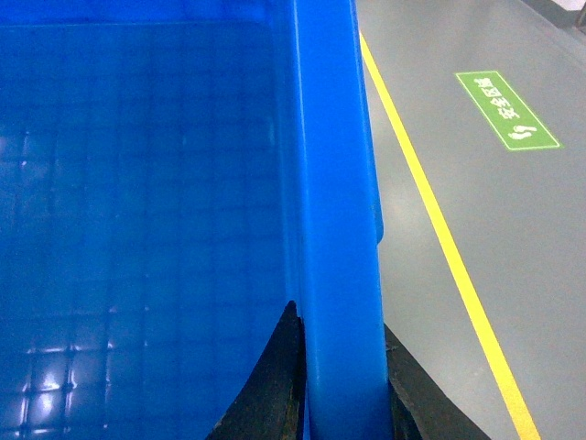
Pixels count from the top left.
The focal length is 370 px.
**What's the distance to pixel (294, 305) from the camera position in centimeters?**
That's 9.2 centimeters.

**Depth of pixel (532, 425) from the viewer in centimeters?**
It's roughly 108.3 centimeters from the lens.

**Which of these two is further from the camera: pixel (151, 250), pixel (261, 21)?**
Pixel (261, 21), by depth.

**What's the distance from my viewpoint to pixel (189, 110) in centimeters?**
Somewhere near 26.0 centimeters.

**Could you estimate how far pixel (352, 423) is from the camera in centimeters?**
Looks like 7.2 centimeters.

**Checking: how far is pixel (189, 110) from pixel (352, 423) in centimeters?**
Just about 24.1 centimeters.

**How far into the scene is pixel (191, 308), counting from the camera in centimeters?**
I'd say 22.7 centimeters.

